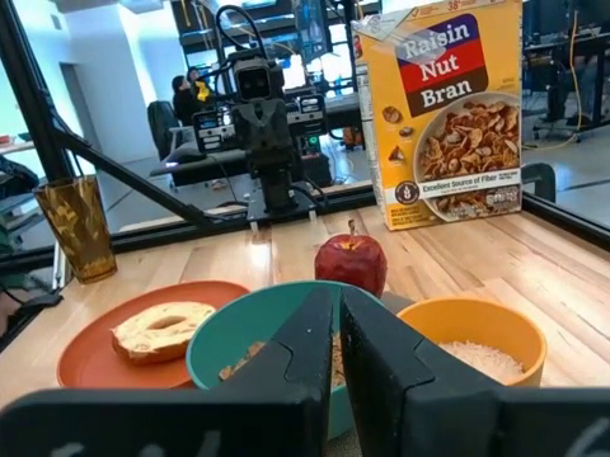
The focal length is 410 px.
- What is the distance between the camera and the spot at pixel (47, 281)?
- 68.4 centimetres
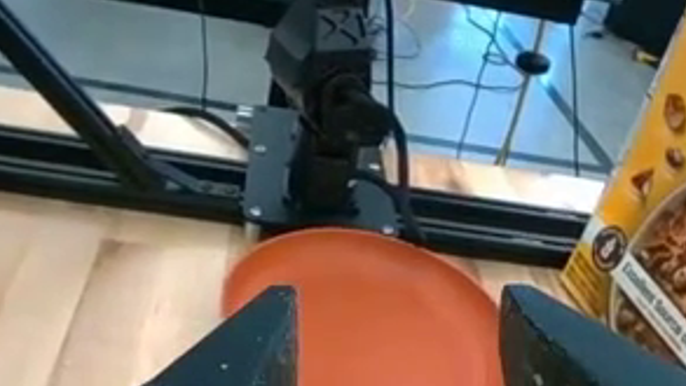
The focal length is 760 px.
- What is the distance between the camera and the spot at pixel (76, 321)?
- 48.1 centimetres
